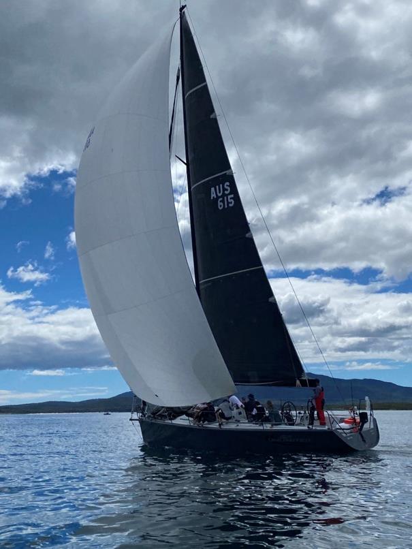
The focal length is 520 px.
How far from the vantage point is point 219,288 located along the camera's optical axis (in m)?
23.7

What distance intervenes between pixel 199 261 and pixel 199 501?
13505mm

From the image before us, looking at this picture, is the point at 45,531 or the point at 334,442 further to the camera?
the point at 334,442

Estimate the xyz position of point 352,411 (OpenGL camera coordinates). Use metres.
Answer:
(5.95, -5.55, -21.22)

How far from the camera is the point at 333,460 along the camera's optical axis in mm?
19375

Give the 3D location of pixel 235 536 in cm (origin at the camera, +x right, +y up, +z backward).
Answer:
(55, -481, -960)

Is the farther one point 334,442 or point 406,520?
point 334,442

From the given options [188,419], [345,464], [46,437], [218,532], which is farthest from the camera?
[46,437]

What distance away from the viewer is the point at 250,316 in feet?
74.8

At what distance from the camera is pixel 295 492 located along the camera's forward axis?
44.4 feet

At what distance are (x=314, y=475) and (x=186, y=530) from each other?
272 inches

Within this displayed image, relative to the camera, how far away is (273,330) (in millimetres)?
22453

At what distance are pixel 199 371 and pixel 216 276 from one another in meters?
6.42

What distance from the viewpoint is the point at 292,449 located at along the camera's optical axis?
18.8 meters

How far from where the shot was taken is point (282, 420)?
21156mm

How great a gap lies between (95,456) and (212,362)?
40.0ft

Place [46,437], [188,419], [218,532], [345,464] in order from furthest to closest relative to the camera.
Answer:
[46,437] > [188,419] > [345,464] > [218,532]

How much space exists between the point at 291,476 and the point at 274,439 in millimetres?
3091

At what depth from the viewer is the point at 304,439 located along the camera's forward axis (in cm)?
1866

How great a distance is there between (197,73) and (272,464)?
18.3 meters

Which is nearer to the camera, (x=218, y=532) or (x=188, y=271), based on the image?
(x=218, y=532)

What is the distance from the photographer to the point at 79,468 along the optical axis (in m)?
21.4

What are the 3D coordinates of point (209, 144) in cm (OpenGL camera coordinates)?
(16, 619, -2491)
